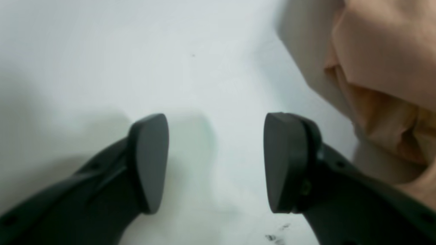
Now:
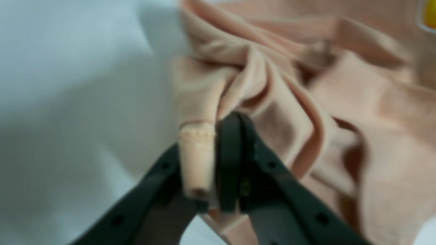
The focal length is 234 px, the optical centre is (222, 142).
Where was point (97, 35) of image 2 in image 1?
out of view
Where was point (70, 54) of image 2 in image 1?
out of view
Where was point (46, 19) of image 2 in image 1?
out of view
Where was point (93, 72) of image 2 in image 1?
out of view
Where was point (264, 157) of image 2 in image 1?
on the gripper
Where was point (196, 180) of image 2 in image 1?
moved
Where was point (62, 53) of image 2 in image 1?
out of view
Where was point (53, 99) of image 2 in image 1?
out of view
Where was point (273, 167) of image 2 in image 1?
on the gripper
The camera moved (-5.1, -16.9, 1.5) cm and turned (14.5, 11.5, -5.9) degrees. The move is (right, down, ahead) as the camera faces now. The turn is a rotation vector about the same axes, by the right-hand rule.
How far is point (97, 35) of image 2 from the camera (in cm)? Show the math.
Match in image 1: out of view, so can't triangulate
Depth by eye ≈ 21.9 cm
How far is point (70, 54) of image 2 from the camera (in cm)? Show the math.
Match in image 1: out of view, so can't triangulate
Depth by eye ≈ 20.6 cm
